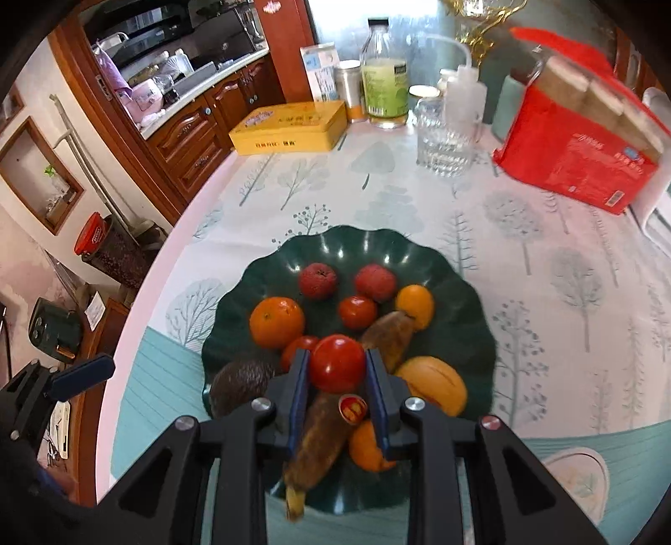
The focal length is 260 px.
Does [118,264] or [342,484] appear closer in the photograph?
[342,484]

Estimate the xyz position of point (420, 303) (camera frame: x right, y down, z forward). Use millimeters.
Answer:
(63, 11, 188)

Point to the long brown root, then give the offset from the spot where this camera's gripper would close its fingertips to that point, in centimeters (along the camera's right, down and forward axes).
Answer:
(323, 436), offset (-1.0, 5.9, 1.7)

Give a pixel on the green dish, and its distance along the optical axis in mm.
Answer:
[458, 314], 192 mm

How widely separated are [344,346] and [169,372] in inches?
8.91

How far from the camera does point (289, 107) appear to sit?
0.362 meters

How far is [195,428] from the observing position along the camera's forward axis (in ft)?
0.206

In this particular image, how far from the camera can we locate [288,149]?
357 mm

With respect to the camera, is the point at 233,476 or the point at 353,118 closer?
the point at 233,476

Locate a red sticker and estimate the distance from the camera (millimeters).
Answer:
[352, 408], 155 millimeters

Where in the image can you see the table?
[566,260]

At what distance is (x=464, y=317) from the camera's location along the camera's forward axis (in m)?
0.188

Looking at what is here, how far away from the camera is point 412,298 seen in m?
0.190

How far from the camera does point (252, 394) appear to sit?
14.9 cm

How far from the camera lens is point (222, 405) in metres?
0.145

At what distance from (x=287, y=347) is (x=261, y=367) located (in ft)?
0.095

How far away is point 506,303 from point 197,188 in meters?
1.363

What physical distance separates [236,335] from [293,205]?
17.3cm

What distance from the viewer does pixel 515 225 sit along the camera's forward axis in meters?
0.241

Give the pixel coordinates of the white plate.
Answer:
(577, 474)

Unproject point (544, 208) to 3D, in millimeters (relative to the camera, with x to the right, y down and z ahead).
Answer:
(278, -108, 246)

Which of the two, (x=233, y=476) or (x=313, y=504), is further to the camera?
(x=313, y=504)
